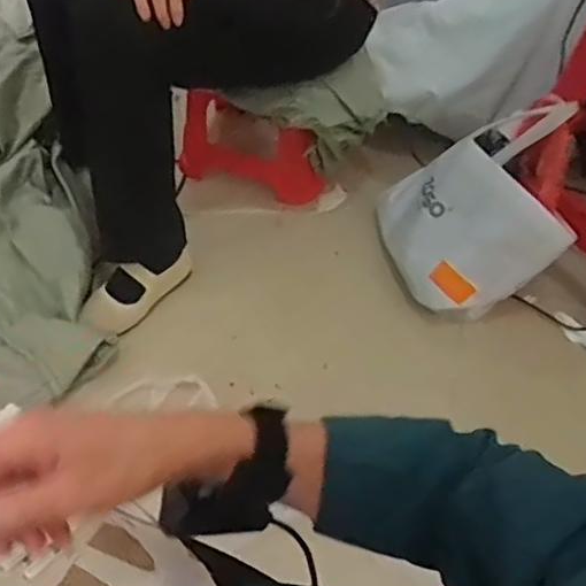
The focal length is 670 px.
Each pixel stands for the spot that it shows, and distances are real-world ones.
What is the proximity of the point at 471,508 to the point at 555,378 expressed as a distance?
0.88 m

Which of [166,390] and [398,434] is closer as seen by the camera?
[398,434]

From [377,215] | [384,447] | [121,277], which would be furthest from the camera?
[377,215]

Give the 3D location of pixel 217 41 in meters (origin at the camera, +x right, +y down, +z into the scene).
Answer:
(-0.139, -0.462, 1.251)

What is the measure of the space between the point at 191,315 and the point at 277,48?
1.643 feet

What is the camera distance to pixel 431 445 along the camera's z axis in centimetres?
41.8

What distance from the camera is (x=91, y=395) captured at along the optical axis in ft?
3.47

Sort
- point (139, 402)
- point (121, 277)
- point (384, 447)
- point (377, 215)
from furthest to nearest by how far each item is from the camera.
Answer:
point (377, 215) > point (121, 277) > point (139, 402) > point (384, 447)

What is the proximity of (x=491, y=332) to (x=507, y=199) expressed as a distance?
237mm

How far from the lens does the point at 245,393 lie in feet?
3.55

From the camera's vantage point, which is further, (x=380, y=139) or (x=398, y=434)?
(x=380, y=139)

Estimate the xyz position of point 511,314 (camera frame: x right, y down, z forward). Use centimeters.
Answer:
(37.2, 3.6, 114.7)

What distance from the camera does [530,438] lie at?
1.27 metres

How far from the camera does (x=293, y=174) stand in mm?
1362

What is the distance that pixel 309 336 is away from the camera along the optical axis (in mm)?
1087

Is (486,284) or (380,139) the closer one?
(486,284)

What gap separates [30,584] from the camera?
1.335 ft

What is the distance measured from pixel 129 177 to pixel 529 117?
65.3 centimetres

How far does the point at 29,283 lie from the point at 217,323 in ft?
1.20

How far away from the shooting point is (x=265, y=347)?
1087 mm

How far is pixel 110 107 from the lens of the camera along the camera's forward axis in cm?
108.5

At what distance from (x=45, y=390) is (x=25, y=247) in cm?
31.4

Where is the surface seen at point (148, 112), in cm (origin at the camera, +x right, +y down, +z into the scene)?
(-22.7, -28.4, 106.3)
